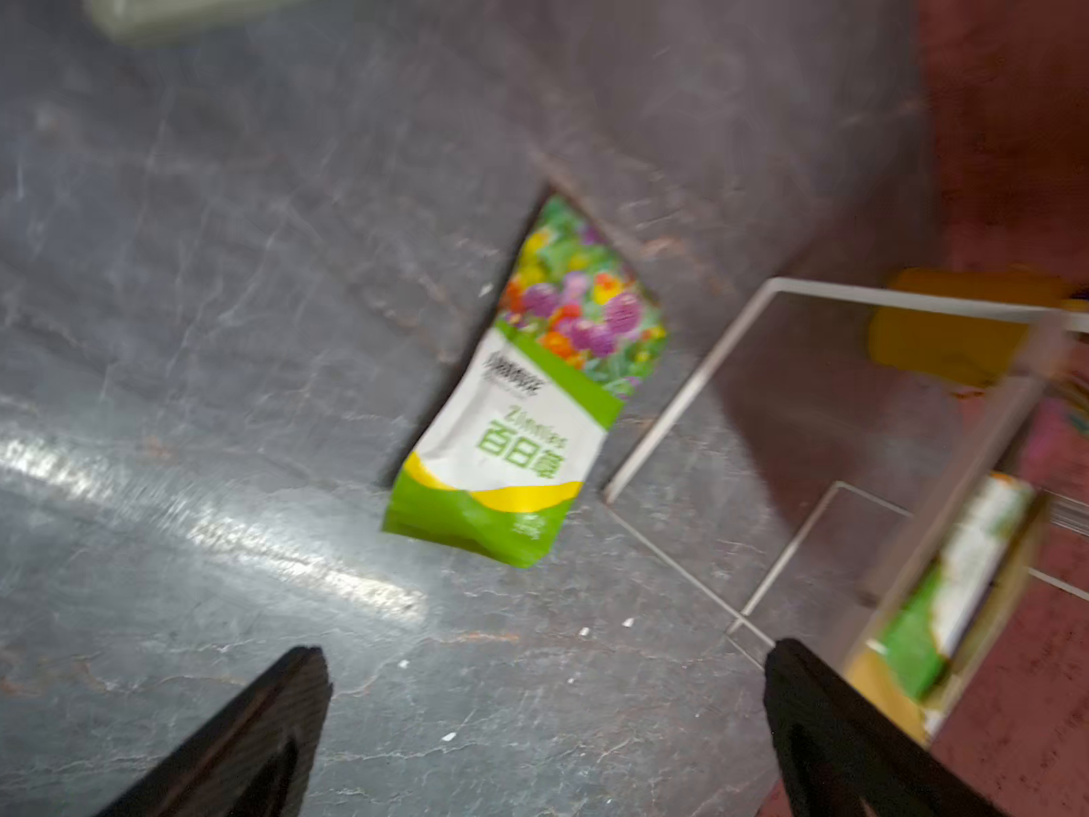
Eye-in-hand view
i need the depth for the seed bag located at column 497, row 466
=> Depth: 26 cm.
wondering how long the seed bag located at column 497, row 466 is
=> 17 cm.
